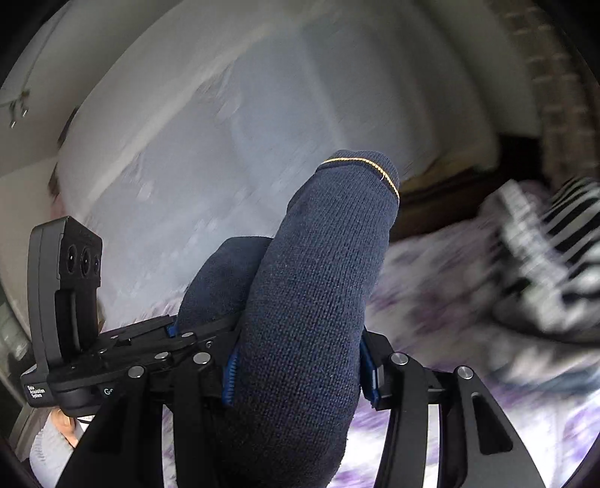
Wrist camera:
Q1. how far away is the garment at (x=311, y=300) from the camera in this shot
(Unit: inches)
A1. 3.4 inches.

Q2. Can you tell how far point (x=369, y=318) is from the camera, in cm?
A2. 36.9 centimeters.

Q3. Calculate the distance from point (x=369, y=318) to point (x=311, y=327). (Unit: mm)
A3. 319 millimeters.

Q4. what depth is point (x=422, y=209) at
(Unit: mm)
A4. 570 millimeters.

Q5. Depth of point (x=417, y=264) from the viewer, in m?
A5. 0.388 meters.

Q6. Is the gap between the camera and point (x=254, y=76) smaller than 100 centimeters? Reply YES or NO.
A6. YES.

